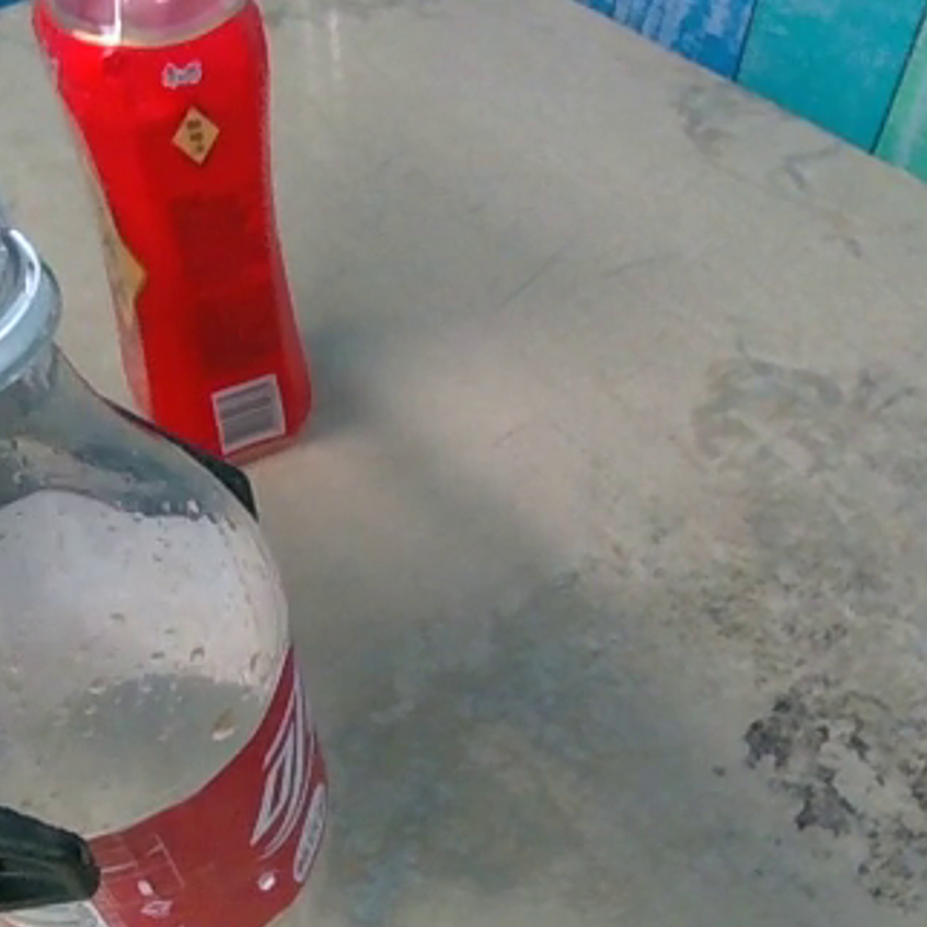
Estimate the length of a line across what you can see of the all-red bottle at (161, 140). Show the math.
Physical span ≈ 5.5 cm
Endpoints: (84, 161), (267, 112)
Apparent span = √((267 − 84)² + (161 − 112)²) = 189 px
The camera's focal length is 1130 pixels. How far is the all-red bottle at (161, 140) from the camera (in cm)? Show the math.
Distance = focal length × physical span / apparent span = 1130 × 5.5 / 189 = 32.9 cm
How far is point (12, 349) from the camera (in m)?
0.13
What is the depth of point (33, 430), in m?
0.14
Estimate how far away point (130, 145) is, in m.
0.32
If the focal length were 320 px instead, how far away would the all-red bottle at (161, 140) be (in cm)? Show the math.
Distance = focal length × physical span / apparent span = 320 × 5.5 / 189 = 9.3 cm
